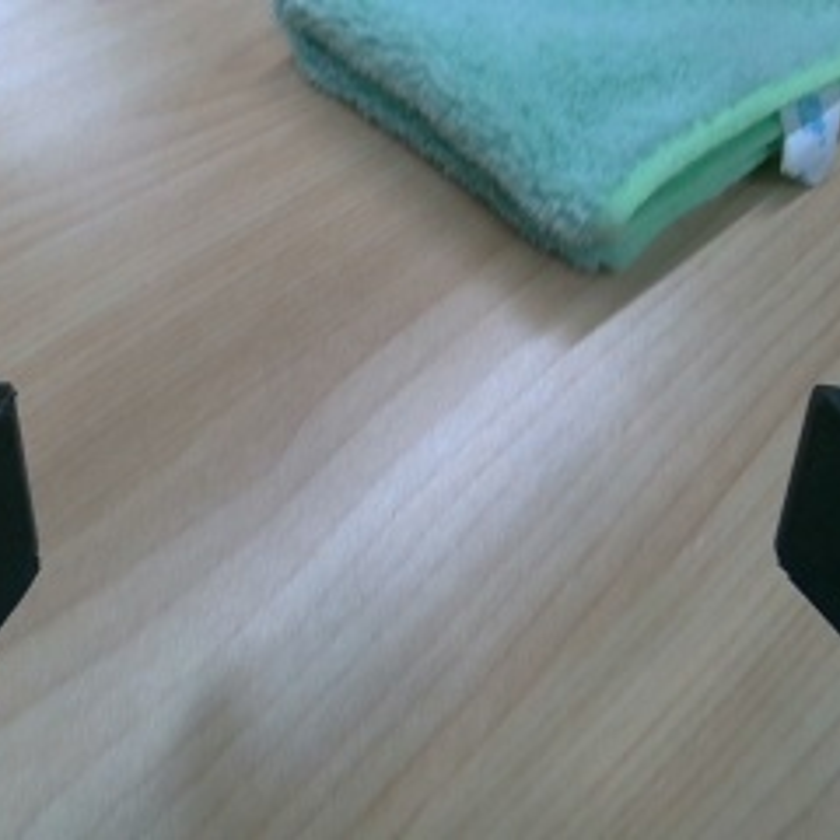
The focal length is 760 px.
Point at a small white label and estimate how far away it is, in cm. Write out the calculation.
Position in the image: (813, 117)
Edges: (812, 96), (812, 183)
Size in pixels = 183 - 96 = 87 px
Real size ~ 2.1 cm
Distance from the camera = focal length * real size / size in pixels = 760 * 2.1 / 87 = 18.3 cm
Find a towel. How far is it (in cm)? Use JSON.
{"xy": [589, 106], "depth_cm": 18.1}
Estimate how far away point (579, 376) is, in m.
0.171
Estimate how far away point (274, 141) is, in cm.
21.0
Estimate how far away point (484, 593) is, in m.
0.148
